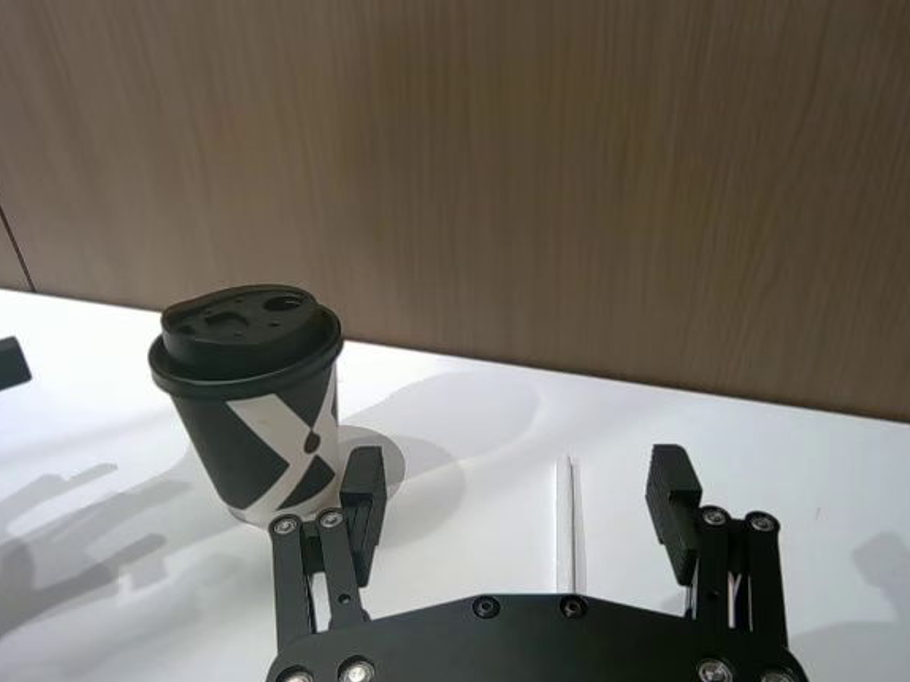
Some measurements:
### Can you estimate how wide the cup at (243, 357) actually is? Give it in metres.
0.074

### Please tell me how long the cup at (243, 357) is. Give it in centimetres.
12.3

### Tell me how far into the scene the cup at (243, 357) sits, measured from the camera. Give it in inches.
10.8

